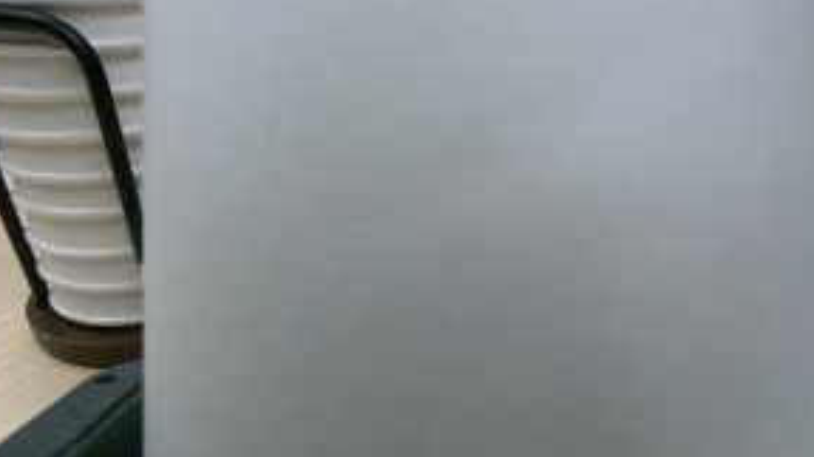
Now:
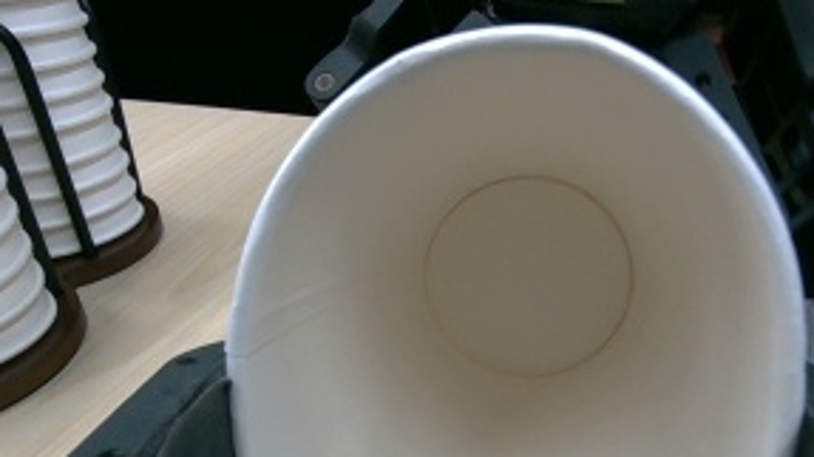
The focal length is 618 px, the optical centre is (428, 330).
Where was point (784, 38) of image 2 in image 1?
moved
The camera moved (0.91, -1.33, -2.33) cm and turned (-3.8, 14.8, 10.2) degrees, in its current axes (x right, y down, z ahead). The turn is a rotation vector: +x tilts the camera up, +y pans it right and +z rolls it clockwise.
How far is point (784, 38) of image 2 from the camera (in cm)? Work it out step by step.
Match in image 1: it moved, so can't triangulate
Depth ≈ 12.8 cm
